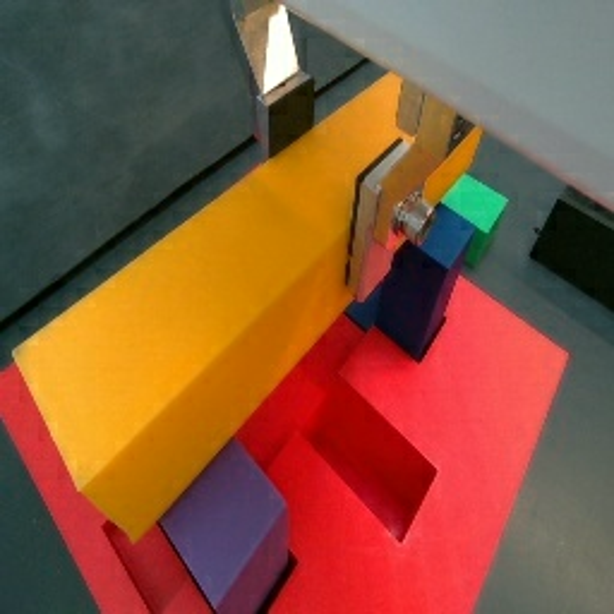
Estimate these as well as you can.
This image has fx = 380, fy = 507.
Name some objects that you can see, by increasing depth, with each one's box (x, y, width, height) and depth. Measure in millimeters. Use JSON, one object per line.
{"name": "purple block", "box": [161, 439, 127, 175], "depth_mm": 117}
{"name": "dark blue block", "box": [377, 204, 95, 156], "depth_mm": 188}
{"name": "green block", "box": [441, 175, 67, 91], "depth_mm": 315}

